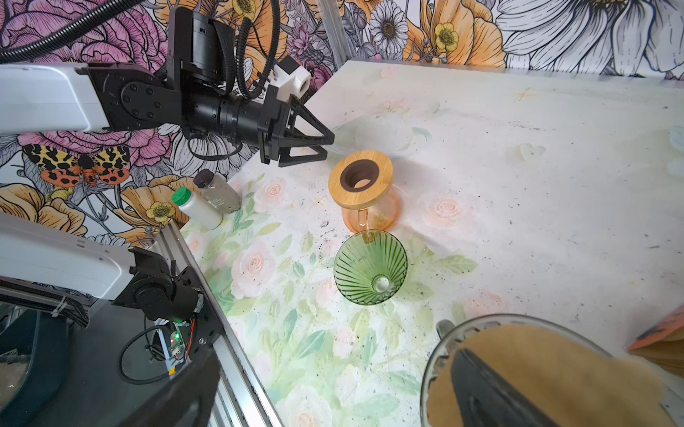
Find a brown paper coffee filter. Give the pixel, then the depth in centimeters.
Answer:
(555, 358), 13.1 centimeters

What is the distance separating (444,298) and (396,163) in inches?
10.27

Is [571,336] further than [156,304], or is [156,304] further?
[156,304]

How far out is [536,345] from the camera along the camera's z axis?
136mm

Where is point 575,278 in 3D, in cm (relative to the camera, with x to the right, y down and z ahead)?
(28.6, 5.9, 28.4)

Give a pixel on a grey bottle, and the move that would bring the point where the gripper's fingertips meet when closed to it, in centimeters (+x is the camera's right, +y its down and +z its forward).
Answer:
(218,192), offset (-26.7, -12.1, 45.4)

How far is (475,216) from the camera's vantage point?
36.7 cm

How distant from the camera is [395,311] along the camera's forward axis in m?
0.34

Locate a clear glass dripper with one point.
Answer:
(433, 355)

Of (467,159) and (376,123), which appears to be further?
(376,123)

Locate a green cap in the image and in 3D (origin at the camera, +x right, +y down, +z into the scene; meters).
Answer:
(182, 196), at (-0.332, -0.058, 0.519)

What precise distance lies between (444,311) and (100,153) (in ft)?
2.45

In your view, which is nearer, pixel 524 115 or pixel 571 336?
pixel 571 336

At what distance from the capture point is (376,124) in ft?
1.84

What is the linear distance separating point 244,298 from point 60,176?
47.3 centimetres

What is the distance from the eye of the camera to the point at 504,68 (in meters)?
0.52

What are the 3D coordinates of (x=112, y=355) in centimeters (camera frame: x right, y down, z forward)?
(-47.3, 25.7, 50.6)

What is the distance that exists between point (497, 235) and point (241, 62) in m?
0.41

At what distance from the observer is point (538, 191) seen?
1.147ft

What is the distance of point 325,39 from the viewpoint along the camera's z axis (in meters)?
0.77

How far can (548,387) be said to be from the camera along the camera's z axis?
0.13m
